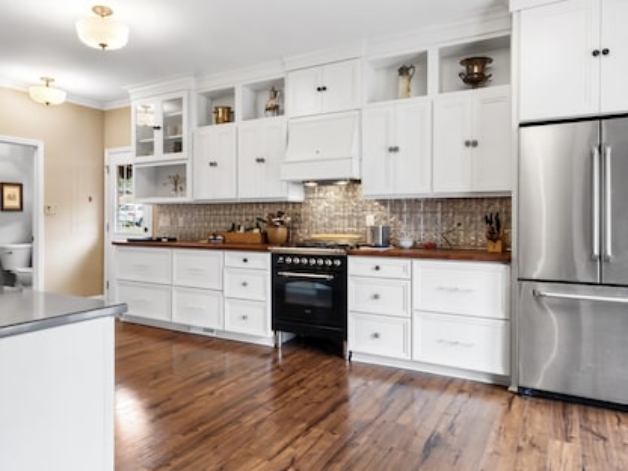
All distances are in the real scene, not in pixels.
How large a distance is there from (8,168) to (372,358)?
570cm

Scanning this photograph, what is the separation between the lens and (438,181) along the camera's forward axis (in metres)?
3.80

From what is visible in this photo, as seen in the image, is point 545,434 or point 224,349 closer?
point 545,434

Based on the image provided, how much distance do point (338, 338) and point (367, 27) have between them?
8.29 ft

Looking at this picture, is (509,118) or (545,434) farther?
(509,118)

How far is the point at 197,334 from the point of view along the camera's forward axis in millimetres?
4639

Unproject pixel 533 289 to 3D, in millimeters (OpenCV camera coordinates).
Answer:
(1414, 346, 3206)

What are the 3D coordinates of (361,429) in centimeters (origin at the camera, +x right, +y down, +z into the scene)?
(25, 105, 262)

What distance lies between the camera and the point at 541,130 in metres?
3.16

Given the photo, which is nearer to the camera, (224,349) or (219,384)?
(219,384)

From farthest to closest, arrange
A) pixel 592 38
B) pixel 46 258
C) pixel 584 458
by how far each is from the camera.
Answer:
pixel 46 258 > pixel 592 38 > pixel 584 458

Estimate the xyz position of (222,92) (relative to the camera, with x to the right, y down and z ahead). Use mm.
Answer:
(-1015, -1572, 5115)

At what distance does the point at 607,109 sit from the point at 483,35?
3.60ft

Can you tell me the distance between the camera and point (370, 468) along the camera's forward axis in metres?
2.22

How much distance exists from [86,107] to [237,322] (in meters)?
3.62

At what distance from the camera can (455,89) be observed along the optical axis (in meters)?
4.05

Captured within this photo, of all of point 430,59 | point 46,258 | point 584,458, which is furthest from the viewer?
point 46,258

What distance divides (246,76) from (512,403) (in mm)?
3666

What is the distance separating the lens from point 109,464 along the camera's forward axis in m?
1.36

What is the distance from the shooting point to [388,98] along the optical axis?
4.35 meters

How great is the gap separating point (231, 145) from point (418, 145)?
194 cm

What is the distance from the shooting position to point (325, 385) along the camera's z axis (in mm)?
3294

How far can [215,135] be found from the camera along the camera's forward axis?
490cm
